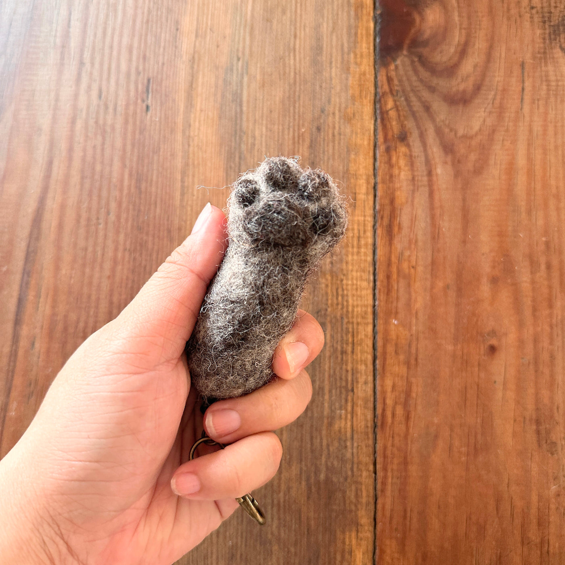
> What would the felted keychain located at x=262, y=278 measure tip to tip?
about 10.5 cm
